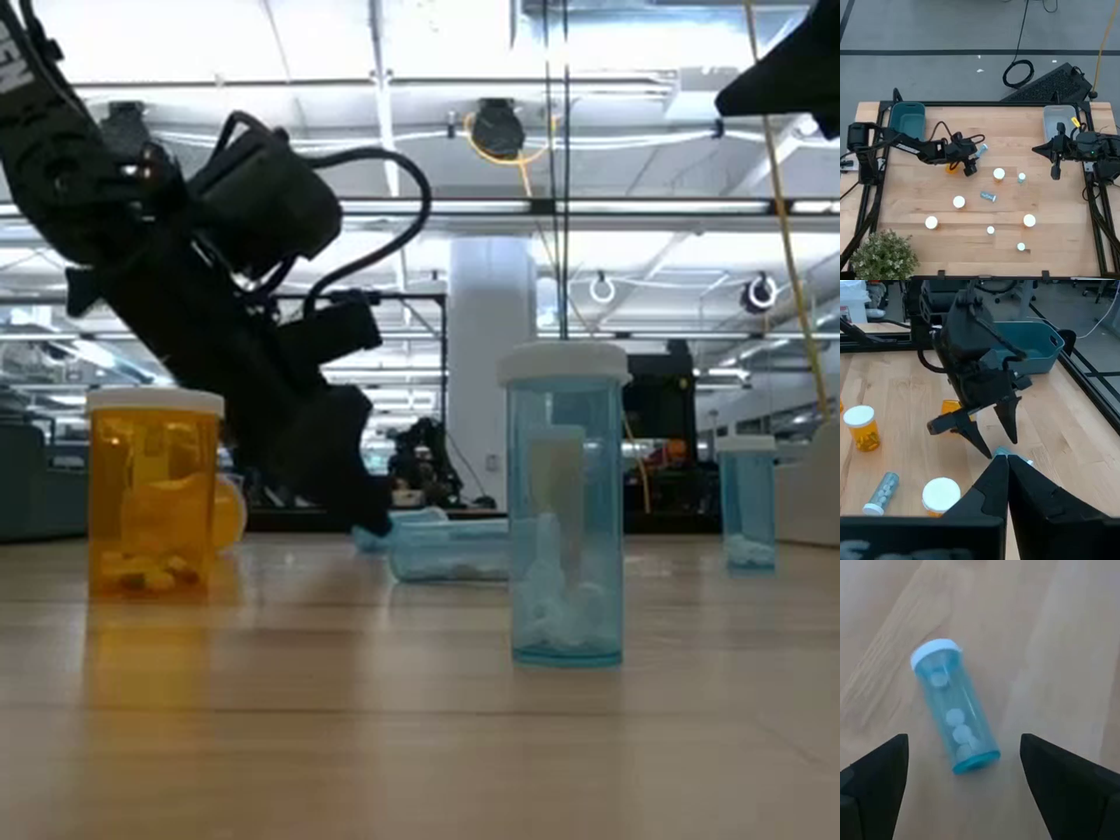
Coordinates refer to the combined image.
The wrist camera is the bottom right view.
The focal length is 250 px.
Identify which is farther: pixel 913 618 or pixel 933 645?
pixel 913 618

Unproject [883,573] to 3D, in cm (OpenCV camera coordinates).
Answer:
(-7.3, -9.6, 18.3)

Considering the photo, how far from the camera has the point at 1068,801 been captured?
77mm

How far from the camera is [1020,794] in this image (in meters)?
0.115

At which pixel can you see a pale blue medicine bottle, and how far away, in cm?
[955,724], 11.3 cm

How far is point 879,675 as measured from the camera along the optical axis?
143 millimetres

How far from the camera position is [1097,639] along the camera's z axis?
0.498 feet

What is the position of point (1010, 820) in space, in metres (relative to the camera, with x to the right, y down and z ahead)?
(0.013, 0.052, 0.110)

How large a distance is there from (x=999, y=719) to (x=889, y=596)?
0.119 metres

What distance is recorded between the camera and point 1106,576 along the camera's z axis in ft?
0.568

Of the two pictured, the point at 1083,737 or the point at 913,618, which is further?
the point at 913,618

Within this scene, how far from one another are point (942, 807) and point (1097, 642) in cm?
12.1

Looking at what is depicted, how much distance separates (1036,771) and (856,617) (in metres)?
0.151

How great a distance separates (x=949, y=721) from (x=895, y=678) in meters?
0.050

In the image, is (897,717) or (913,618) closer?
(897,717)

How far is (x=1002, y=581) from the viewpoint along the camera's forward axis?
6.87 inches

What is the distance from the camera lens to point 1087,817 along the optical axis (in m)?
0.069

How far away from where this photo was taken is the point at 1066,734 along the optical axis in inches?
5.01
